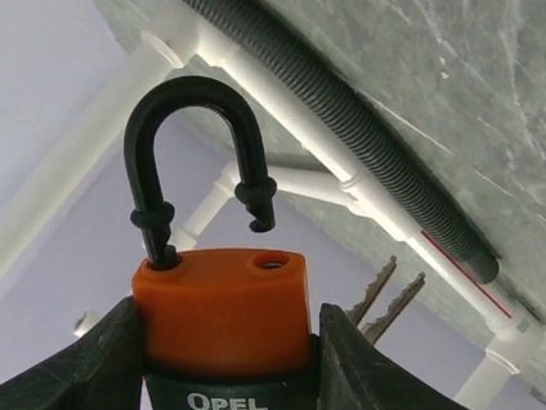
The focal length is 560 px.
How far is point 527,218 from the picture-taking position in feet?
1.093

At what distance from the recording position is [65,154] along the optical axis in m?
0.341

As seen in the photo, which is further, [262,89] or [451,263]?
[451,263]

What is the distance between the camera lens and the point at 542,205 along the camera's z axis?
30.8 centimetres

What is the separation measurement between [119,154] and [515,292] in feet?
2.078

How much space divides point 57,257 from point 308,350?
2.628ft

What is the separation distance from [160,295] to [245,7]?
0.237 metres

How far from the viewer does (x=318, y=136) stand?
37.9 cm

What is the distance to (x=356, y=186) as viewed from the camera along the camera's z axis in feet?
1.318

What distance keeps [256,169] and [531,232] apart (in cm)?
26.8

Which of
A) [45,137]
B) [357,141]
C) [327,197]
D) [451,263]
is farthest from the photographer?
[45,137]

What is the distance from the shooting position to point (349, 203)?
1.480ft

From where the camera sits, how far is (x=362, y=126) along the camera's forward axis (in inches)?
13.76

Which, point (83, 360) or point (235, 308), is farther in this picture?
point (235, 308)

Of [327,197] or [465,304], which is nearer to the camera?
[327,197]

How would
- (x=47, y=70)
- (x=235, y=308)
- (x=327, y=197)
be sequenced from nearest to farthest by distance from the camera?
1. (x=235, y=308)
2. (x=327, y=197)
3. (x=47, y=70)

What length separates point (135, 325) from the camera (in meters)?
0.123

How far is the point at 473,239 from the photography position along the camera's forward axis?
40.4 centimetres

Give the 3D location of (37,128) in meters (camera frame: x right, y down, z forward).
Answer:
(-0.277, -0.090, 0.655)

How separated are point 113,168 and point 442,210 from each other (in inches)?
24.51

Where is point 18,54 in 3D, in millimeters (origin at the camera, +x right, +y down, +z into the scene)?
(-250, -147, 550)

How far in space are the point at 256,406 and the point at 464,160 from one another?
235 mm

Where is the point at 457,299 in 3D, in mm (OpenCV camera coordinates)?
(209, 108, 632)
